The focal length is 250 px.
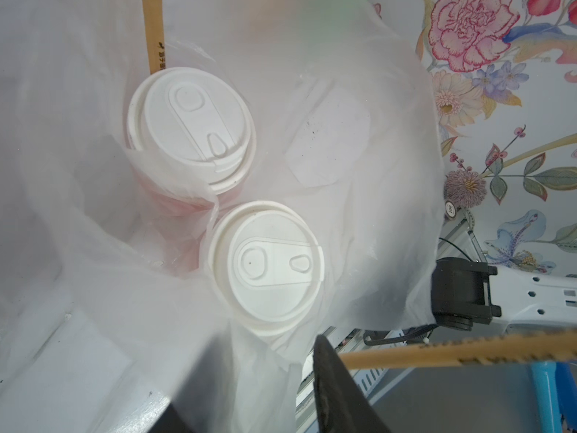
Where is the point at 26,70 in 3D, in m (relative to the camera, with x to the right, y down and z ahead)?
(-0.302, -0.157, 0.255)

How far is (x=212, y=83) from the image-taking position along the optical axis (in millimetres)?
158

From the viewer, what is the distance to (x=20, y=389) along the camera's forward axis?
21.2cm

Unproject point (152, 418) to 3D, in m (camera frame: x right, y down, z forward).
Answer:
(-0.147, 0.203, 0.258)

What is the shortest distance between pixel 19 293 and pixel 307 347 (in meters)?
0.305

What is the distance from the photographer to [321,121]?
1.504 ft

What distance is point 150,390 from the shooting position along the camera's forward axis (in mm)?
261

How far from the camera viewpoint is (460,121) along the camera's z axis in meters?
0.571

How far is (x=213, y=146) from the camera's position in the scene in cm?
14.9

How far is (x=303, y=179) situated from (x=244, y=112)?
0.248 meters

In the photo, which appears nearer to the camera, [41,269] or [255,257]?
[255,257]

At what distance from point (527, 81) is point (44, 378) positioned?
806mm

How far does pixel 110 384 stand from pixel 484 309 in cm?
42.9

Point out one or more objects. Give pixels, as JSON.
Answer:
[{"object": "carrier bag", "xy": [358, 167]}]

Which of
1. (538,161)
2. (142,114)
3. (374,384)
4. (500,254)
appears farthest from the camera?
(500,254)

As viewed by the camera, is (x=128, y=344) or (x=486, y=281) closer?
(x=128, y=344)

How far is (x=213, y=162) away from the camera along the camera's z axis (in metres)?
0.147

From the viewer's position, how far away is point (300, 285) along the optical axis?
16.7 cm
